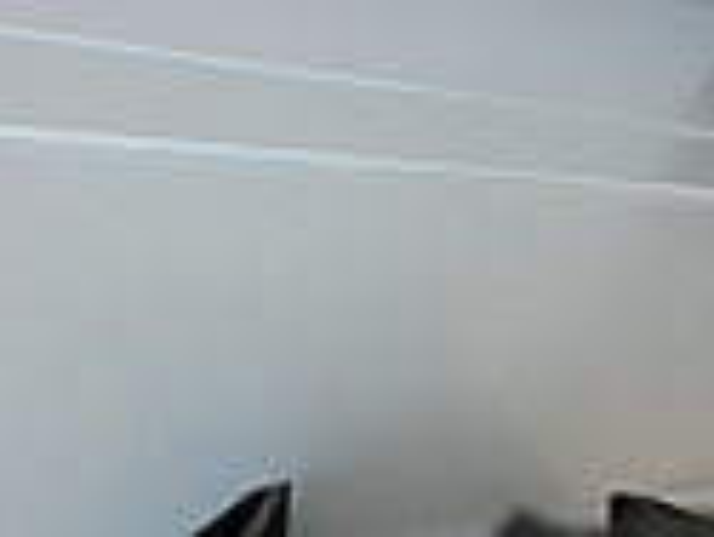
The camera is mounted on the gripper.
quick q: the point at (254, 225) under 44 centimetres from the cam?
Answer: yep
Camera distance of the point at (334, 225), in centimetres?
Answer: 28.1
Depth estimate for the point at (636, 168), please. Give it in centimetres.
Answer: 42.0
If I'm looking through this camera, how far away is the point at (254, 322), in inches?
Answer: 8.9
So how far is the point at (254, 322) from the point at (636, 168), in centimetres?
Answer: 36.1
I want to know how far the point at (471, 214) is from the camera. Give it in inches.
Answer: 12.7
